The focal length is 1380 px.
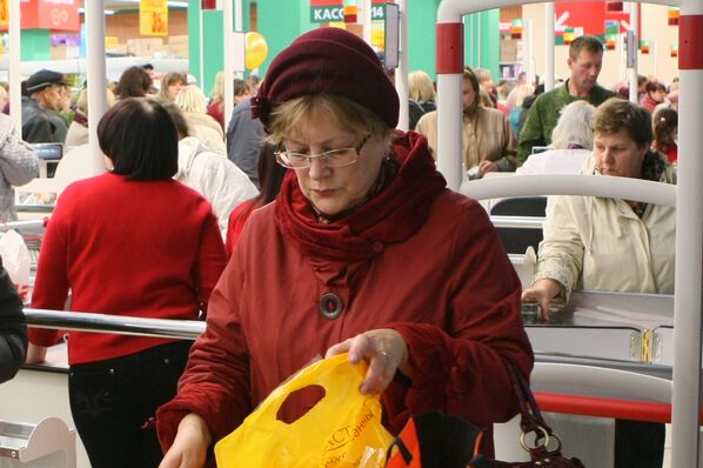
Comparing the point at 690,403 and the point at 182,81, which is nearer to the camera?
the point at 690,403

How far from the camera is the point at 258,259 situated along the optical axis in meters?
2.40

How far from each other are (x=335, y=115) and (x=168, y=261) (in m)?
1.96

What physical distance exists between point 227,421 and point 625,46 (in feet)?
61.9

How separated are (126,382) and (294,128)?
1.93 meters

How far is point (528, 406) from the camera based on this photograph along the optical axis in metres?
2.18

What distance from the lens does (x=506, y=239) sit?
20.6 ft

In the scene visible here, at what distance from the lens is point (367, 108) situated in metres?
2.24

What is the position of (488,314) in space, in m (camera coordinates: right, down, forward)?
(0.21, 0.13, 2.21)

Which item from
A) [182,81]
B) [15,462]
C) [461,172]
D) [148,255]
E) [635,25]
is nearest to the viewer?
[15,462]

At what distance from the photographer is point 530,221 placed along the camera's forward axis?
5.01 metres

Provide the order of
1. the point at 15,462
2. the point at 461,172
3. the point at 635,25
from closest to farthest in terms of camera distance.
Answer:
the point at 15,462
the point at 461,172
the point at 635,25

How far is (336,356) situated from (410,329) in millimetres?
140

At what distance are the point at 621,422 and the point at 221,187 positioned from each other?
6.13 ft

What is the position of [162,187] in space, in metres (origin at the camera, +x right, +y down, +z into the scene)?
(-0.57, -0.14, 4.11)

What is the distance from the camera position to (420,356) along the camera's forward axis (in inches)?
81.4

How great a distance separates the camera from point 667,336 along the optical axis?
402 cm

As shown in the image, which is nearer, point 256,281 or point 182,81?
point 256,281

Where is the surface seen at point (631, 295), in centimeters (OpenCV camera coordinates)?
(89, 20, 455)

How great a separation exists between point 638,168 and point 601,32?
1377cm

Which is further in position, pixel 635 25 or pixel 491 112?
pixel 635 25

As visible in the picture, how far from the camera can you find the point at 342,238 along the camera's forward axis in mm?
2244

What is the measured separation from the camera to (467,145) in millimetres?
8342
